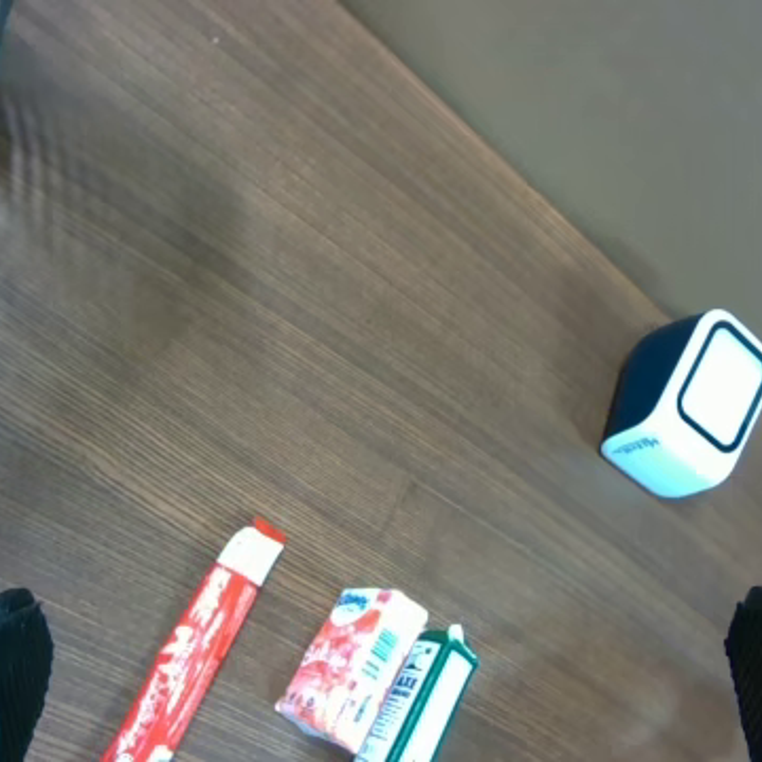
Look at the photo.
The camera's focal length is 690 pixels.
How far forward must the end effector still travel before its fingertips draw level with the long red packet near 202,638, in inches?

The long red packet near 202,638 is 6.8in ahead.

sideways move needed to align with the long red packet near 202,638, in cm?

9.2cm to the left or so.

